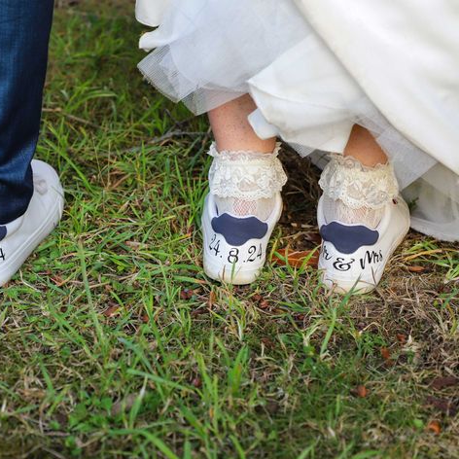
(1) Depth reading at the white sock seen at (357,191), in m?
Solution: 1.24 metres
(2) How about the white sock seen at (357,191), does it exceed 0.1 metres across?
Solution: no
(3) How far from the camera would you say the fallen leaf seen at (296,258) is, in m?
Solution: 1.32 metres
